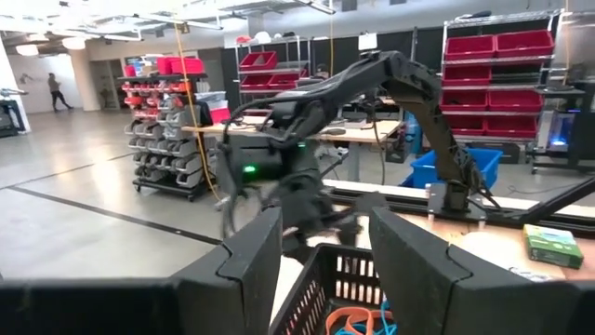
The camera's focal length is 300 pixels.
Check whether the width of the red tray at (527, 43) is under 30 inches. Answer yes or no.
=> yes
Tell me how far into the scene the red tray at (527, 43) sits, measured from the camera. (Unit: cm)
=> Approximately 361 centimeters.
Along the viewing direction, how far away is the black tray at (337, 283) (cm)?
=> It's roughly 30 centimeters from the lens.
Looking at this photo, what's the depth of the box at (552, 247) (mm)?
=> Approximately 545 millimeters.
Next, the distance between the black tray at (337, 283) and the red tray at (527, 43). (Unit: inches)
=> Around 181 inches.
